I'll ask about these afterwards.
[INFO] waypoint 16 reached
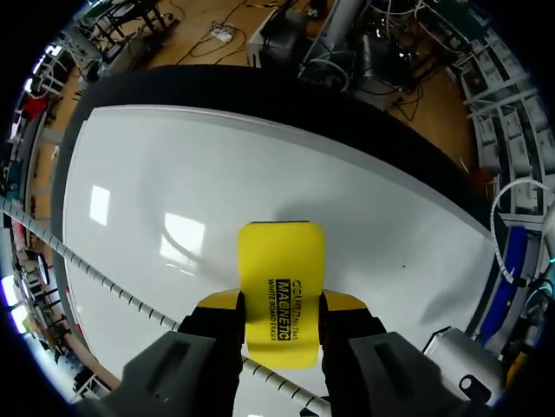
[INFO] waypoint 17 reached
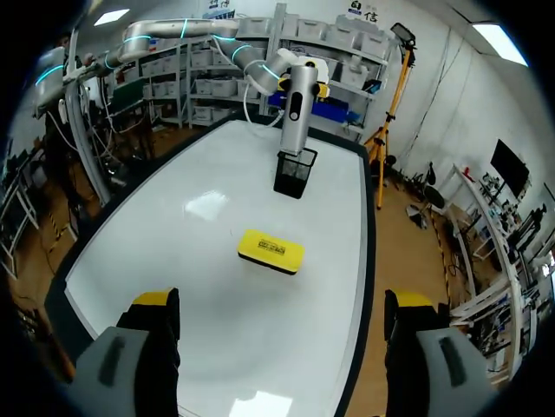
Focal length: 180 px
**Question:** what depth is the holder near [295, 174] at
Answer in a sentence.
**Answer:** As far as I can tell, the holder near [295, 174] is 39.3 cm from the camera.

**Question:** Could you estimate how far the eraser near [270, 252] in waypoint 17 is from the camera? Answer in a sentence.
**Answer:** The camera is separated from the eraser near [270, 252] in waypoint 17 by 29.9 cm.

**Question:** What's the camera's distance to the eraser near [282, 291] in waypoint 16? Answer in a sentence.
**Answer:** The distance from the camera to the eraser near [282, 291] in waypoint 16 is 9.3 cm.

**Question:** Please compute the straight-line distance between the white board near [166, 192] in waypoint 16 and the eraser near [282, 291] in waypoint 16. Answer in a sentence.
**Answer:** The 3D distance between the white board near [166, 192] in waypoint 16 and the eraser near [282, 291] in waypoint 16 comes to 14.4 cm.

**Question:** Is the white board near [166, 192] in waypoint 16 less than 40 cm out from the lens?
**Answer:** Yes

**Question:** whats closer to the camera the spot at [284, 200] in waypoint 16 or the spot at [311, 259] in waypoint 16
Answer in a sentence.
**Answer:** Weighing the spot at [284, 200] in waypoint 16 against the spot at [311, 259] in waypoint 16 for camera distance, the nearer is the spot at [311, 259] in waypoint 16.

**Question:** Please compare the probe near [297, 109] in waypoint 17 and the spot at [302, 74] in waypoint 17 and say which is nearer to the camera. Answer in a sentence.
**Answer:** The probe near [297, 109] in waypoint 17 and the spot at [302, 74] in waypoint 17 differ in depth, and the closer of them is the spot at [302, 74] in waypoint 17.

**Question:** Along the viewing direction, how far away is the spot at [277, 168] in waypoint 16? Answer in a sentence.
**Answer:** As far as I can tell, the spot at [277, 168] in waypoint 16 is 15.8 cm from the camera.

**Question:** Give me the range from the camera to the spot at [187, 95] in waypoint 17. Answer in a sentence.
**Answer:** The distance between the lens and the spot at [187, 95] in waypoint 17 is 194.6 cm.

